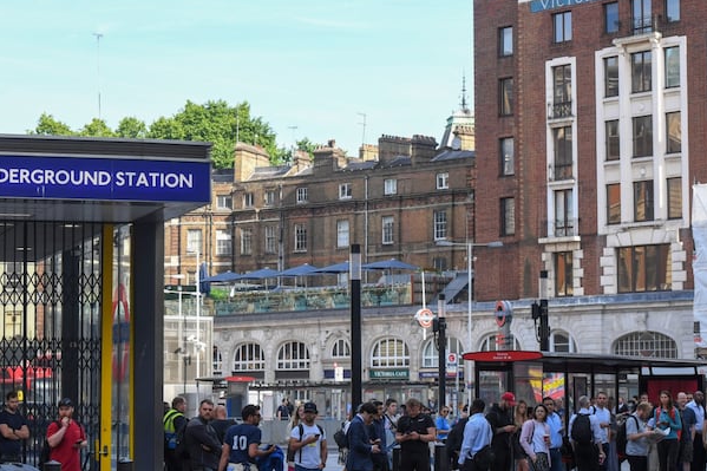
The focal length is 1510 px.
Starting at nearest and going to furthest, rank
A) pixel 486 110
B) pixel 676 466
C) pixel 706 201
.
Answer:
1. pixel 676 466
2. pixel 706 201
3. pixel 486 110

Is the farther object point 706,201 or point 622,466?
point 706,201

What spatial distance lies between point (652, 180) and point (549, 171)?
224 inches

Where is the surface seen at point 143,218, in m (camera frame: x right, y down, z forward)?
(-2.99, -0.24, 21.45)

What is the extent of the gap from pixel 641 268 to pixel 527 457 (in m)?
46.9

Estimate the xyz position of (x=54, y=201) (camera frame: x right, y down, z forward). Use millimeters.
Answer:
(-3891, -446, 19634)

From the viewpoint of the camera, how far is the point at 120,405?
21125 mm

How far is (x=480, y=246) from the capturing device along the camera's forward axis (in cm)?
7593

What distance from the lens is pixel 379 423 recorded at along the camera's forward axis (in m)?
22.2

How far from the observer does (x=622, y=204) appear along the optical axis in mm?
72917

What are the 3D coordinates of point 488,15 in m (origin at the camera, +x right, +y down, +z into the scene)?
(7.10, -11.59, 80.18)

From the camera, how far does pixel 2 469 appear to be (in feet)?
43.1

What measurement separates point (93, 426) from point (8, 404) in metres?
2.64

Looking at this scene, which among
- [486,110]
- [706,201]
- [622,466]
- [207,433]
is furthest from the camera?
[486,110]

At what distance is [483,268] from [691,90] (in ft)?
49.0

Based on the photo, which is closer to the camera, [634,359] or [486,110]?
[634,359]

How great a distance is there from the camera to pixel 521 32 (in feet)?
253

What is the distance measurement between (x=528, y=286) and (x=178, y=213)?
5613 cm

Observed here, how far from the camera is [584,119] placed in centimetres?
7435

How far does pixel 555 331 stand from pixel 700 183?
1029cm

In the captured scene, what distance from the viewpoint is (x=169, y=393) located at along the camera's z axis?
78.5 meters

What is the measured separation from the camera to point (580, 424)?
25105mm

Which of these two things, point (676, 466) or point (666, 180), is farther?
point (666, 180)
